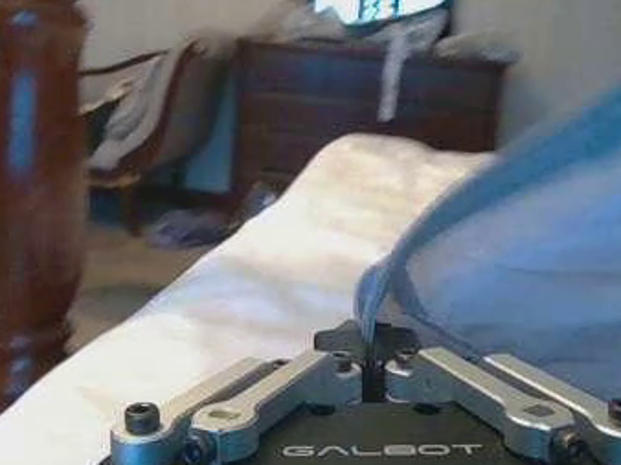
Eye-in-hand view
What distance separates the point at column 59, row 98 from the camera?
0.65 metres
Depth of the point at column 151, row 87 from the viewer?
3.00 metres
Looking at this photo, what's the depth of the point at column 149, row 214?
3.50 metres
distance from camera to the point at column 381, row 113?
3.09 metres
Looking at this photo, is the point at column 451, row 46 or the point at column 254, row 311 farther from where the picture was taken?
the point at column 451, row 46
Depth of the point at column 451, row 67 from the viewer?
3.04 metres
